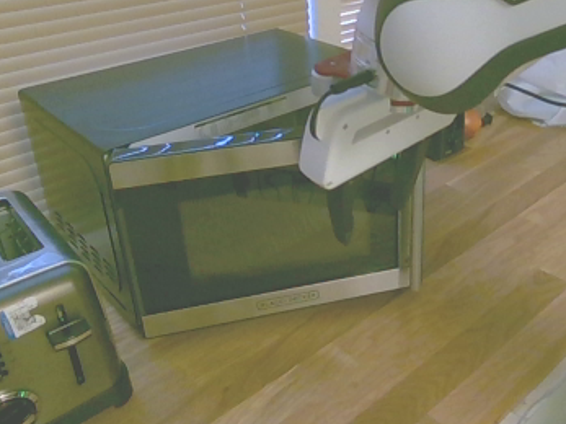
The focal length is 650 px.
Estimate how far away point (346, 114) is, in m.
0.538
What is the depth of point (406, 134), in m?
0.625
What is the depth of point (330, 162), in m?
0.551
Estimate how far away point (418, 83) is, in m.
0.422
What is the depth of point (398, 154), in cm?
68.7
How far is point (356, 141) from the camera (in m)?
0.565
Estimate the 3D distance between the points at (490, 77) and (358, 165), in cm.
21.1
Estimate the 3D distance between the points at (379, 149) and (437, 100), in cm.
18.3
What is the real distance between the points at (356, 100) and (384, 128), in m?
0.049
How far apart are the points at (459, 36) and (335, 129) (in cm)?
17.2
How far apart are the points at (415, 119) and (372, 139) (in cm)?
6.1
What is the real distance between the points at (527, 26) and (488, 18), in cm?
2.4
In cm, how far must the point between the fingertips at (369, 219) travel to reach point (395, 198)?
4.1
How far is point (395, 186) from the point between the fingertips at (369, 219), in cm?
4.7
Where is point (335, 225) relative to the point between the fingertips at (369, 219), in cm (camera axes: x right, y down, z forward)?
-3.4, 0.2, -3.8
